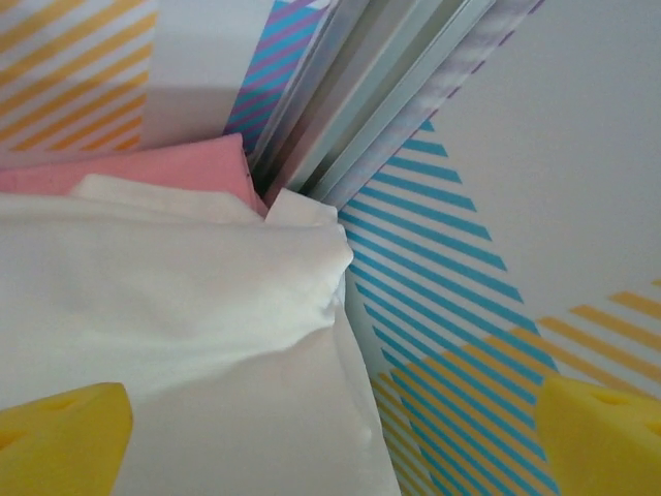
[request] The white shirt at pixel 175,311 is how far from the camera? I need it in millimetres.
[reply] 160mm
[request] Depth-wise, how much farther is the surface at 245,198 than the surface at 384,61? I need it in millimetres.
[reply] 27mm
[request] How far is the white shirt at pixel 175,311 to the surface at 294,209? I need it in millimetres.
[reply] 75mm
